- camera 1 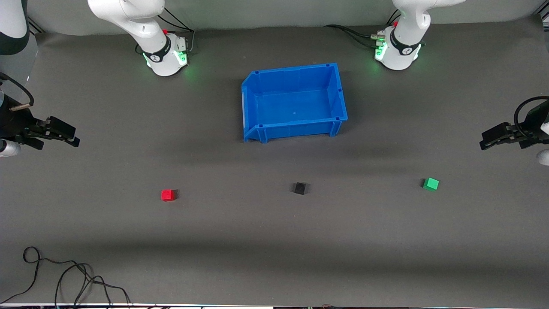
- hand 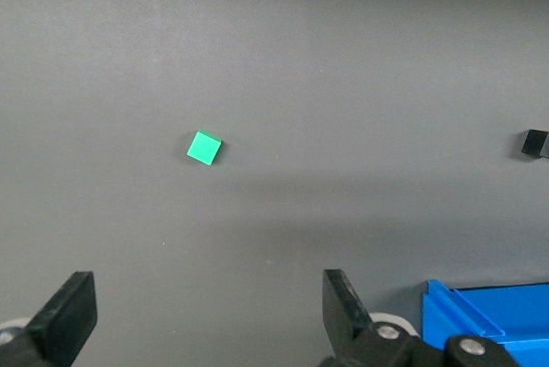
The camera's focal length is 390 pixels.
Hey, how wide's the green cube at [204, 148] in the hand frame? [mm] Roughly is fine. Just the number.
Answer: 43
